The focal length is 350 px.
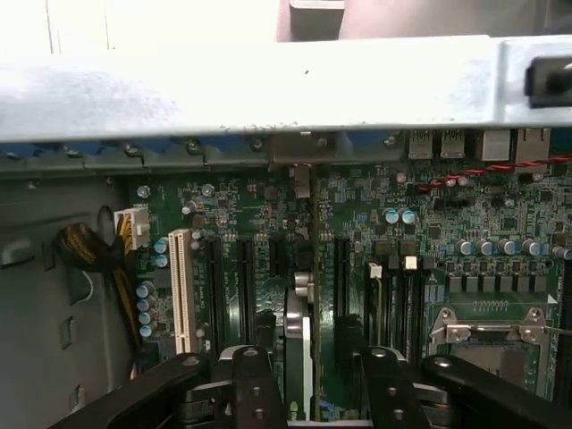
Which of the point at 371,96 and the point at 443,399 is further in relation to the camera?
the point at 443,399

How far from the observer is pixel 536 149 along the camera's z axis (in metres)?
0.18

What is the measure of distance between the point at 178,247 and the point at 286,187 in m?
0.08

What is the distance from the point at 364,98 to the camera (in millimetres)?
68

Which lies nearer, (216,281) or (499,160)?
(499,160)

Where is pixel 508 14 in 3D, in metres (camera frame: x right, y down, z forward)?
(0.137, -0.126, 0.214)

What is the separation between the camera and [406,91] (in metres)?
0.07

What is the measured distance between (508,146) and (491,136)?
10 millimetres

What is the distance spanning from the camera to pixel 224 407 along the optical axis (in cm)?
9.5

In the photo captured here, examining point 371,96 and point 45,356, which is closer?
point 371,96

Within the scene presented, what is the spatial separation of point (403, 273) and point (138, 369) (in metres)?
0.17

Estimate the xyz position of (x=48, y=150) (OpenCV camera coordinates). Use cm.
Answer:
(-7.5, -2.2, 11.1)

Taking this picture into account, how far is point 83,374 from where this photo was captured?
7.45 inches

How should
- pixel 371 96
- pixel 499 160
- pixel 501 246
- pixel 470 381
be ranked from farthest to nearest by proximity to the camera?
pixel 501 246 > pixel 499 160 > pixel 470 381 > pixel 371 96

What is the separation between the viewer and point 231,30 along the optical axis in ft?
0.74

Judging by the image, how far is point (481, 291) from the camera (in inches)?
8.74

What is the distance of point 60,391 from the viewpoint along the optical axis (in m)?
0.17

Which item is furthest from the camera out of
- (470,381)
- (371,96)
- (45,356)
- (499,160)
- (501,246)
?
(501,246)

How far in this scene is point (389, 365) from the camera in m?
0.10

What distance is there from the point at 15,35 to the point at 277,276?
0.23 metres

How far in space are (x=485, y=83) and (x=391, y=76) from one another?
0.02 m

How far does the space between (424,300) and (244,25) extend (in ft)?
0.69

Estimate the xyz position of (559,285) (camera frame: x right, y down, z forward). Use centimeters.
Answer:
(17.3, 4.2, 21.9)
